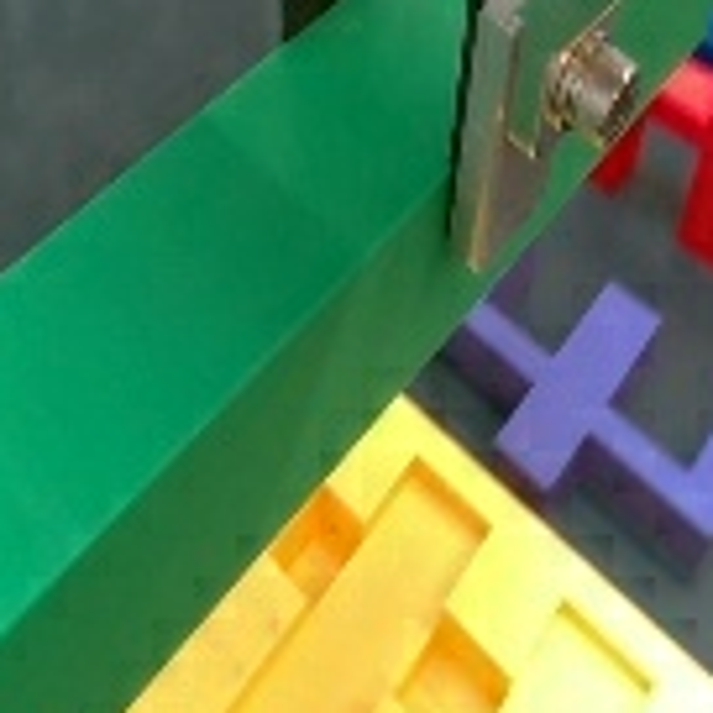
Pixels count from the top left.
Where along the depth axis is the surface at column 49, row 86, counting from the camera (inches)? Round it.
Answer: 15 inches
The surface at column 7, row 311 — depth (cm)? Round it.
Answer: 11 centimeters
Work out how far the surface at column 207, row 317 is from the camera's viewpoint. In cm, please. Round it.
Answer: 11 centimeters
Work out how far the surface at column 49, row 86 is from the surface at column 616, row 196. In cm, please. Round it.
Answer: 33 centimeters
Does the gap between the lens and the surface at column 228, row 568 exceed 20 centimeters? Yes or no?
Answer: No
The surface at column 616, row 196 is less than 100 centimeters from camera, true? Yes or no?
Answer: Yes
